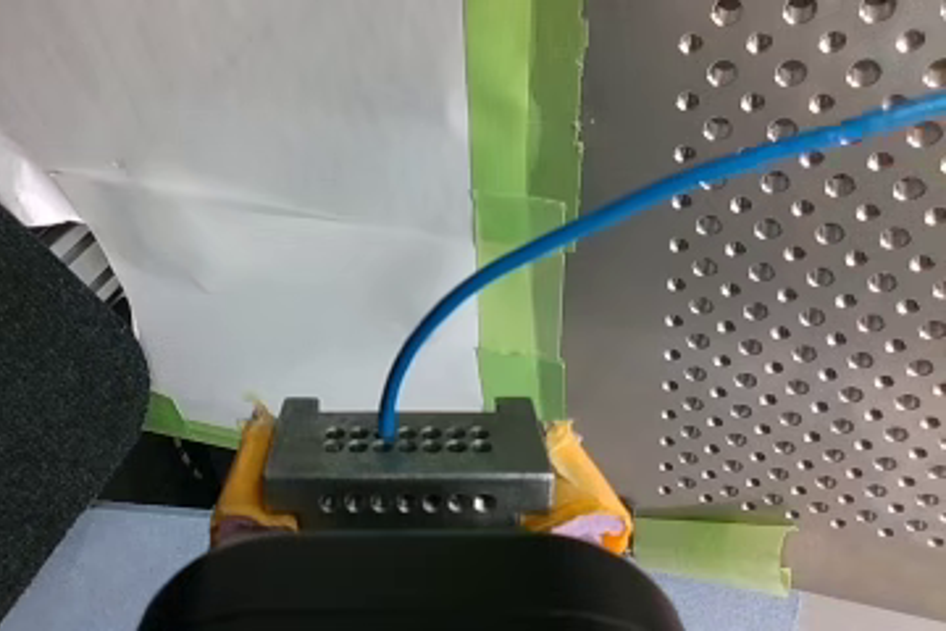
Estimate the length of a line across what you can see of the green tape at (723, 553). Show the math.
Physical size ≈ 3.3 cm
Edges: (710, 580), (715, 522)
Apparent size = √((715 − 710)² + (580 − 522)²) = 58 px
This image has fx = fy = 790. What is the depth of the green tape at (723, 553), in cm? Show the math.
Distance = focal length × physical size ÷ apparent size = 790 × 3.3 ÷ 58 = 44.9 cm
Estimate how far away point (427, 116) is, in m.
0.310
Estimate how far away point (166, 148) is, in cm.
40.3
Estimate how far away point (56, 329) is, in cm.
49.8
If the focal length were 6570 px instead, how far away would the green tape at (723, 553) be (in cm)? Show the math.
Distance = focal length × physical size ÷ apparent size = 6570 × 3.3 ÷ 58 = 373.8 cm
